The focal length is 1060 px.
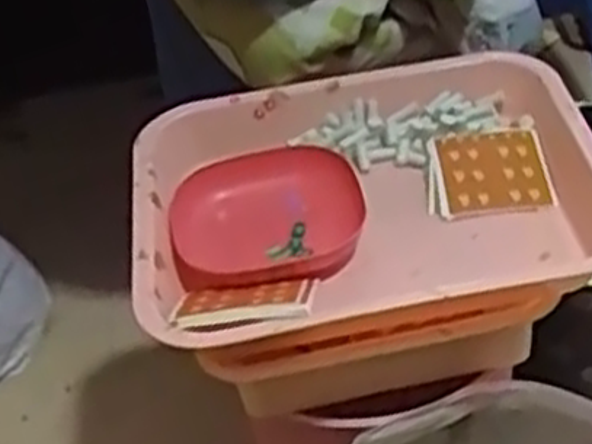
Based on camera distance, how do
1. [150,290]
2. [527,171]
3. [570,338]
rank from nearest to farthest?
[150,290] < [527,171] < [570,338]

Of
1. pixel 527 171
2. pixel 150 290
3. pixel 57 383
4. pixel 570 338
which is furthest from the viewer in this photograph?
pixel 57 383

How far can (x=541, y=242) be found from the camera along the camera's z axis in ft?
2.388

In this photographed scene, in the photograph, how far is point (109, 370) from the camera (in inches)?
46.02

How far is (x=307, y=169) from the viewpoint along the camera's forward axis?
824 mm

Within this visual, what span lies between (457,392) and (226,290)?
176 mm

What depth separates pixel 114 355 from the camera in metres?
1.210

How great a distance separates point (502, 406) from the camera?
74.5cm

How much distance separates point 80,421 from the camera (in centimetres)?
116.2

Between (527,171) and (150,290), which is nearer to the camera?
(150,290)

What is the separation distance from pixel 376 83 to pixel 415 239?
0.555 feet

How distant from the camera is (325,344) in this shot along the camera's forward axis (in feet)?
2.256

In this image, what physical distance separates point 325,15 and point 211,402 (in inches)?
18.56

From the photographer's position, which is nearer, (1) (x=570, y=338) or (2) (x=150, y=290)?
(2) (x=150, y=290)

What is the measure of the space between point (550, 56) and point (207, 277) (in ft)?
2.952

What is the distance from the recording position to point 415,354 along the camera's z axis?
0.716 metres

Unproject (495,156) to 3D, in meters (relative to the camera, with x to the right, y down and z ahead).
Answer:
(0.151, -0.050, 0.791)

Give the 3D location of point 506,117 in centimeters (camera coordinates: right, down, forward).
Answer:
(16.9, -8.4, 83.5)

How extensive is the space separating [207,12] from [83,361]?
19.26 inches

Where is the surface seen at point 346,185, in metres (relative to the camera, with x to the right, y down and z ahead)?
(0.039, -0.028, 0.813)

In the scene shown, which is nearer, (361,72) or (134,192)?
(134,192)

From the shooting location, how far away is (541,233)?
2.412ft

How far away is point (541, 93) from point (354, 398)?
28.1cm
